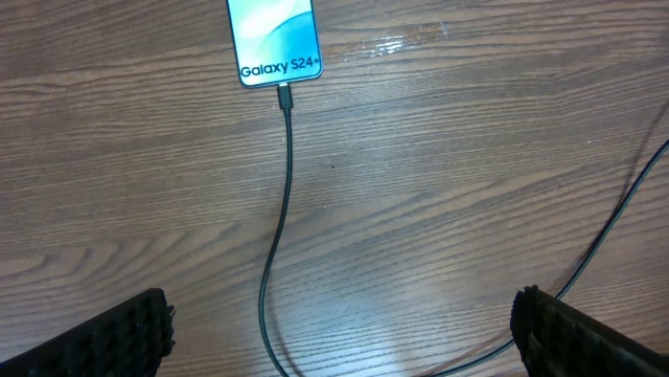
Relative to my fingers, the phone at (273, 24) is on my left.
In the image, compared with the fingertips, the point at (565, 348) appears lower.
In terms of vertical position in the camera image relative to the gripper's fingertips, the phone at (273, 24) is further up.
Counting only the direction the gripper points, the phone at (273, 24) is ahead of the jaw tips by 260mm.
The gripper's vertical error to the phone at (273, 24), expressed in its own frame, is 71mm up.
